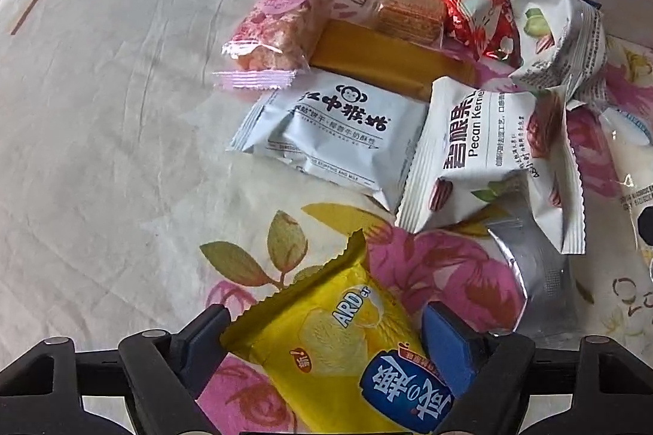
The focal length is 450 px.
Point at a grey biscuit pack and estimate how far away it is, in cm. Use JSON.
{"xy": [340, 132], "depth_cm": 19.3}
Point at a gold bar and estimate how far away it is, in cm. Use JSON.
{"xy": [382, 60], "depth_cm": 22.2}
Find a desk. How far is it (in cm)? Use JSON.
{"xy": [77, 126], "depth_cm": 20.5}
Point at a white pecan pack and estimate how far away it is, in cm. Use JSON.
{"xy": [490, 150], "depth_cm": 15.7}
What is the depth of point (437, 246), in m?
0.187
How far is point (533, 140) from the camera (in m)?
0.150
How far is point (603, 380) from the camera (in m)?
0.079
